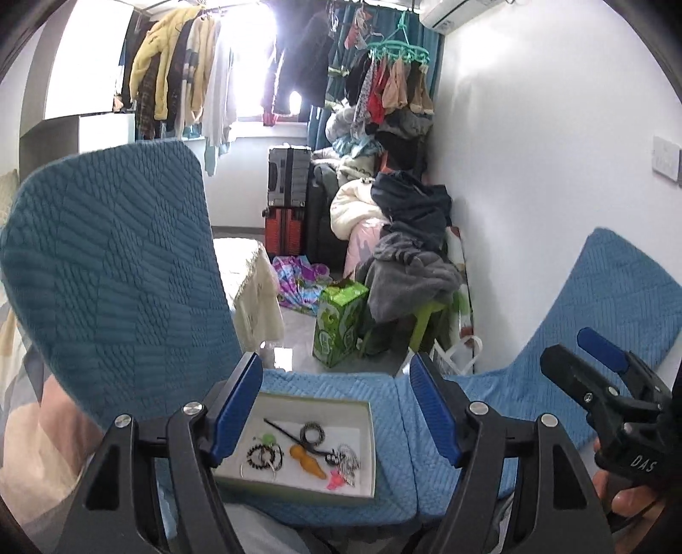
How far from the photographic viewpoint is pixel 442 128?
128.9 centimetres

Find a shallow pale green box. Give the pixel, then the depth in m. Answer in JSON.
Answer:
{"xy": [370, 443], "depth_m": 0.362}

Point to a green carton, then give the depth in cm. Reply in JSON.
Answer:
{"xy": [339, 326], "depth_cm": 102.8}

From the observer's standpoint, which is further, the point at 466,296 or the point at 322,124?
the point at 322,124

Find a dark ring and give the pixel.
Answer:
(311,434)

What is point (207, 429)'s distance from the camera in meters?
0.067

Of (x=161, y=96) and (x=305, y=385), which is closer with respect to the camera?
(x=305, y=385)

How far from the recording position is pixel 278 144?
6.393ft

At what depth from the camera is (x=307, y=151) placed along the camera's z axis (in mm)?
1489

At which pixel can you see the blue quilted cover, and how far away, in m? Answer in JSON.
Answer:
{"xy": [396, 409], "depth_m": 0.524}

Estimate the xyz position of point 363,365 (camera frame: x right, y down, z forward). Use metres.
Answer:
(0.129, 0.370, 1.180)

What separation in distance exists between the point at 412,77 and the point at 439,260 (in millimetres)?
924

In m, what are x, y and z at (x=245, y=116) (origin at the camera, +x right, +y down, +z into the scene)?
(-0.755, -1.415, 1.759)

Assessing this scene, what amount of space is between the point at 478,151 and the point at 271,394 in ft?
4.035

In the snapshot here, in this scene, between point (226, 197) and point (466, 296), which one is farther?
point (226, 197)

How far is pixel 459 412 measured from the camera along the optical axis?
0.244ft

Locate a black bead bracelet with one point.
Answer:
(260, 454)

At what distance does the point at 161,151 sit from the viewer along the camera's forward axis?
0.243 m

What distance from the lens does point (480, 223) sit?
0.981 meters

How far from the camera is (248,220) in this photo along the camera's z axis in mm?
2346

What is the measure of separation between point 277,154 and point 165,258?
56.04 inches

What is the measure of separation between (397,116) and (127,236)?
1499 mm
